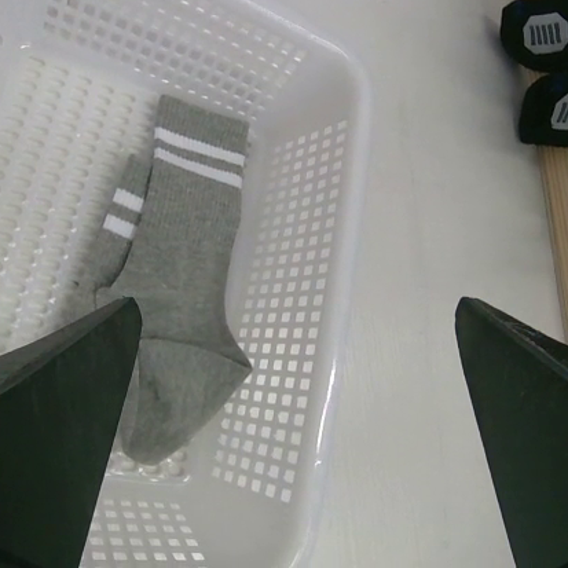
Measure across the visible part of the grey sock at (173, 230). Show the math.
Real span ~ 24.9 cm
Edge pixels: (172, 98), (176, 450)
Span in pixels = sqrt((176 - 172)**2 + (450 - 98)**2) = 352 px
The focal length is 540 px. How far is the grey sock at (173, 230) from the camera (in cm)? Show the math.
Distance = focal length * real span / span in pixels = 540 * 24.9 / 352 = 38.2 cm
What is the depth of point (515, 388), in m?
0.110
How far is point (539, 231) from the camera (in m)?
0.603
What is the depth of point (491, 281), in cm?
54.9
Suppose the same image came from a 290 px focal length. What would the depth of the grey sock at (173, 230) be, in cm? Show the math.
Distance = focal length * real span / span in pixels = 290 * 24.9 / 352 = 20.5 cm
